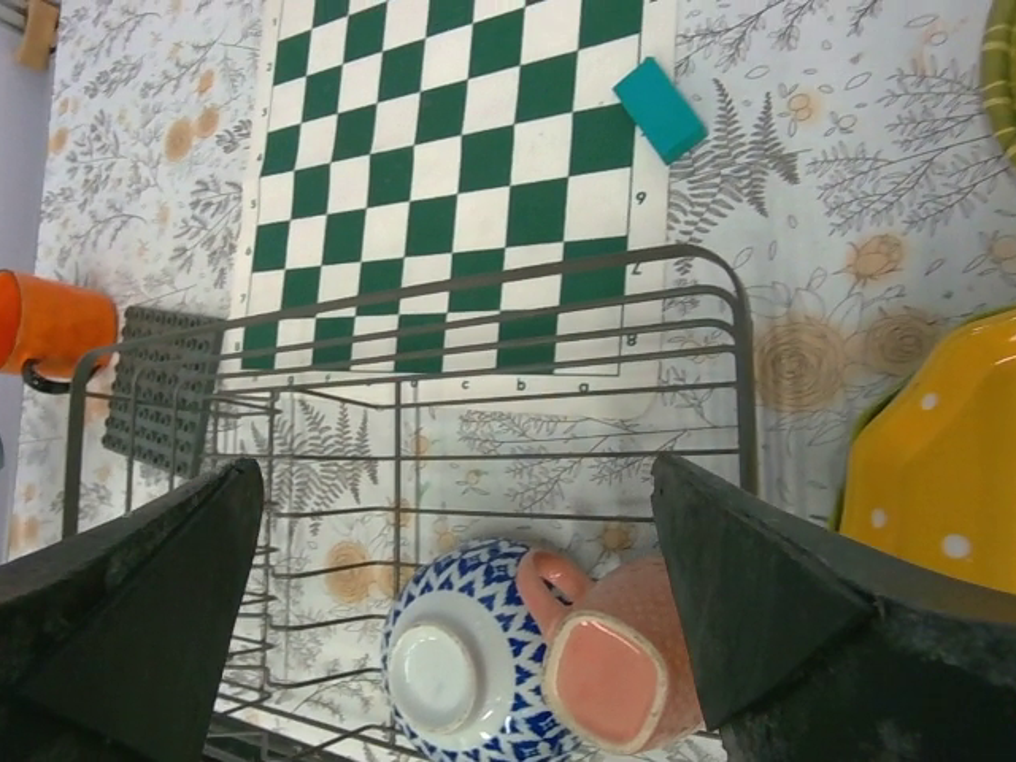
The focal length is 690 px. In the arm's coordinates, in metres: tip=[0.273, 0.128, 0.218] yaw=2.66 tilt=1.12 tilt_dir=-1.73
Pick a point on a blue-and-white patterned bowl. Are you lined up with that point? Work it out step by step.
Blue-and-white patterned bowl: pixel (464, 643)
Where the gripper would land if it went straight down: (710, 482)
Error right in the picture ~ -0.089 m
Error up in the picture ~ -0.070 m
Picture right, in the arm's axes = (cos(yaw), sin(yaw)) = (cos(2.66), sin(2.66)) = (-0.886, 0.463)
Picture up, in the arm's axes = (-sin(yaw), cos(yaw)) = (-0.463, -0.886)
Move = error right * picture right + error up * picture up = -0.089 * (-0.886, 0.463) + (-0.070) * (-0.463, -0.886) = (0.111, 0.021) m
Goal = tip + move = (0.273, 0.128) + (0.111, 0.021) = (0.384, 0.149) m
Distance to move = sqrt(0.111**2 + 0.021**2) = 0.113 m
Lined up (within 0.02 m)? 0.113 >= 0.02, so no
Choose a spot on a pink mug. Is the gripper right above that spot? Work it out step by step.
Pink mug: pixel (618, 683)
Where the gripper would land if it went straight down: (710, 482)
Error right in the picture ~ -0.006 m
Error up in the picture ~ -0.067 m
Picture right, in the arm's axes = (cos(yaw), sin(yaw)) = (cos(2.66), sin(2.66)) = (-0.886, 0.463)
Picture up, in the arm's axes = (-sin(yaw), cos(yaw)) = (-0.463, -0.886)
Move = error right * picture right + error up * picture up = -0.006 * (-0.886, 0.463) + (-0.067) * (-0.463, -0.886) = (0.036, 0.057) m
Goal = tip + move = (0.273, 0.128) + (0.036, 0.057) = (0.309, 0.185) m
Distance to move = sqrt(0.036**2 + 0.057**2) = 0.067 m
Lined up (within 0.02 m)? 0.067 >= 0.02, so no
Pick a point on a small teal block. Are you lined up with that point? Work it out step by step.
Small teal block: pixel (664, 118)
Where the gripper would land if it went straight down: (710, 482)
Error right in the picture ~ -0.007 m
Error up in the picture ~ 0.179 m
Picture right, in the arm's axes = (cos(yaw), sin(yaw)) = (cos(2.66), sin(2.66)) = (-0.886, 0.463)
Picture up, in the arm's axes = (-sin(yaw), cos(yaw)) = (-0.463, -0.886)
Move = error right * picture right + error up * picture up = -0.007 * (-0.886, 0.463) + 0.179 * (-0.463, -0.886) = (-0.077, -0.162) m
Goal = tip + move = (0.273, 0.128) + (-0.077, -0.162) = (0.196, -0.034) m
Distance to move = sqrt((-0.077)**2 + (-0.162)**2) = 0.179 m
Lined up (within 0.02 m)? 0.179 >= 0.02, so no
